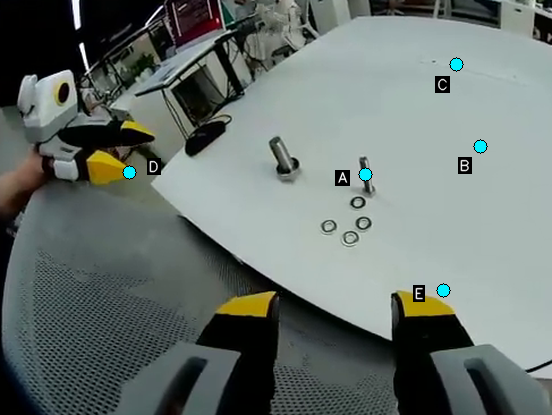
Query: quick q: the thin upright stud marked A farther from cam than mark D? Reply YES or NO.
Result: YES
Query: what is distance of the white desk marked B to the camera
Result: 245 millimetres
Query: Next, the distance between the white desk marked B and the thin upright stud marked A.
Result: 195 millimetres
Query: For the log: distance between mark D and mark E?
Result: 327 millimetres
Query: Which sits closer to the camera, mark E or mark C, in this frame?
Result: mark E
